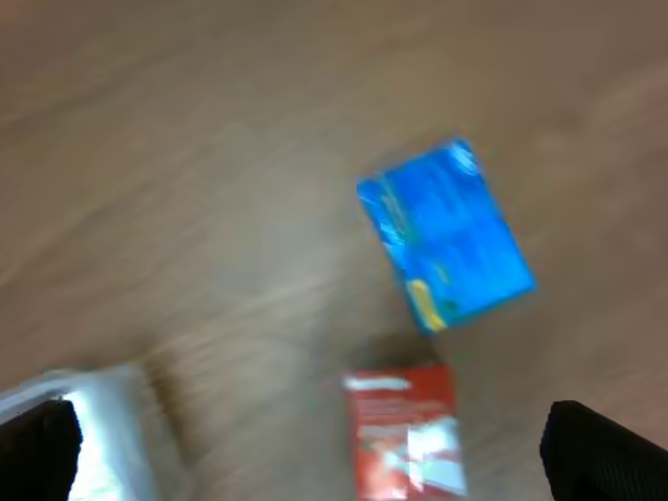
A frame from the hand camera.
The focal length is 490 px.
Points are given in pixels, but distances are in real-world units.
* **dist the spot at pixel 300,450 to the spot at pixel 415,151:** 9.5 in.
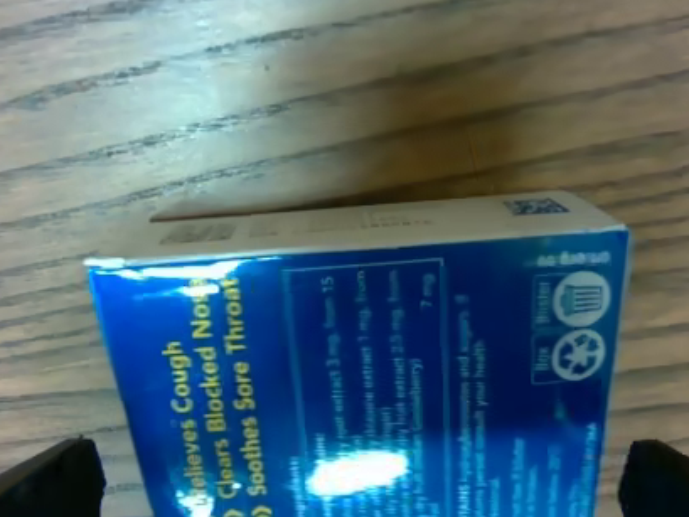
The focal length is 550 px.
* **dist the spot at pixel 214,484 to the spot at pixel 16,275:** 2.4 in.
